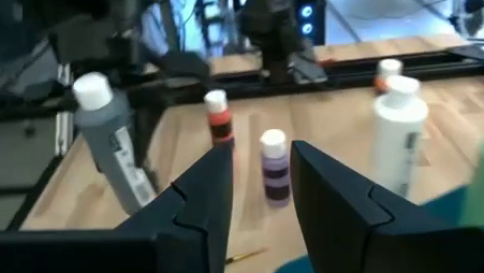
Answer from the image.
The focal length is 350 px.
- For my lab report, what is the width of the white cap seen at (x=92, y=90)?
- Around 3.0 cm
- So how far away from us is the white bottle seen at (x=400, y=108) in this picture?
- Around 33.3 cm
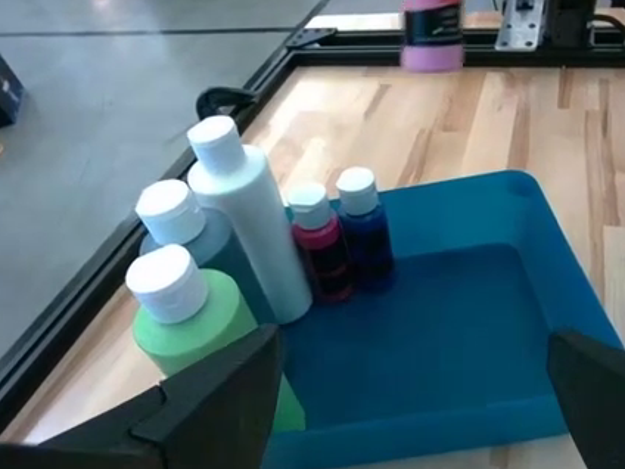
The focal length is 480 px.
- So how far away from us is the tray seen at (x=416, y=367) in this picture?
- Around 33.4 cm
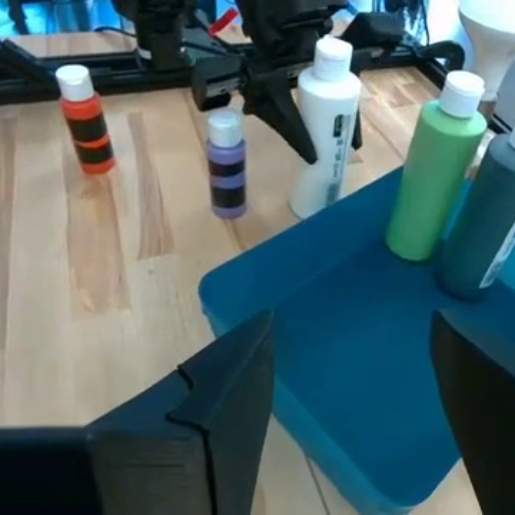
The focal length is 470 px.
- So how far away from us is the green bottle seen at (x=451, y=128) in this picture?
- Around 32.7 cm
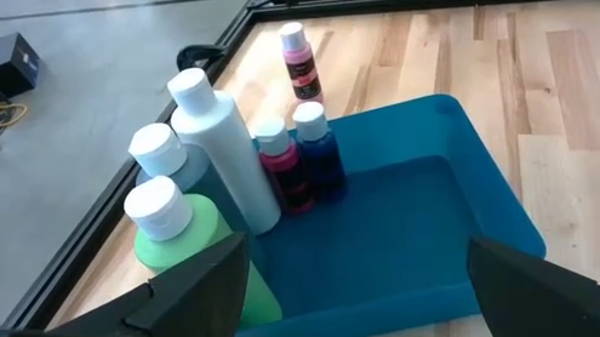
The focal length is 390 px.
- So how far away from us is the white cap seen at (x=156, y=207) in this picture?
- Around 19.2 cm
